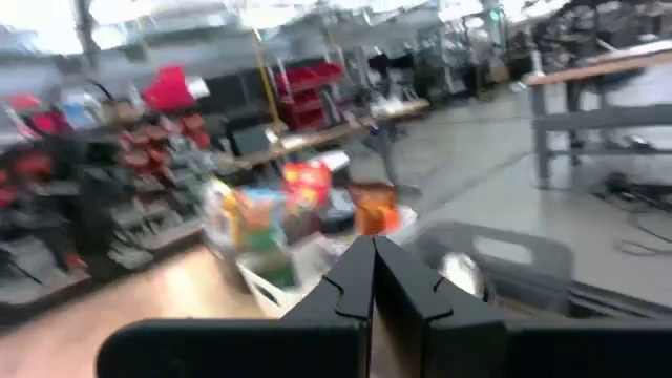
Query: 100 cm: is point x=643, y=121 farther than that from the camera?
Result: Yes.
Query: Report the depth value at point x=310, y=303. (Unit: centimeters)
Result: It's about 6.3 cm away.
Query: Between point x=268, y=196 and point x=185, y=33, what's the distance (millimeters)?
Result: Around 5081 mm.
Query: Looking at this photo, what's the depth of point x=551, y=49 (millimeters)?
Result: 2502 mm from the camera.
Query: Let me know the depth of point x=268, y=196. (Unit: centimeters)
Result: Roughly 50.7 cm.
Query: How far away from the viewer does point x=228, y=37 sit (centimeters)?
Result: That's 493.4 cm.
